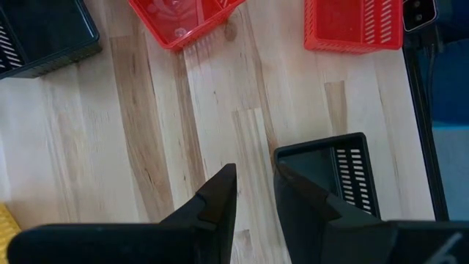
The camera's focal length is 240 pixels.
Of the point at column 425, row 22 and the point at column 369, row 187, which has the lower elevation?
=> The point at column 425, row 22.
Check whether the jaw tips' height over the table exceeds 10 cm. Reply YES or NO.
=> YES.
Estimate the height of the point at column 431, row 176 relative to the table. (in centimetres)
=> 0.0 cm.
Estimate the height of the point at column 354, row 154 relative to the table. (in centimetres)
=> 3.8 cm.
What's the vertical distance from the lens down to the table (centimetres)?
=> 30.6 cm.
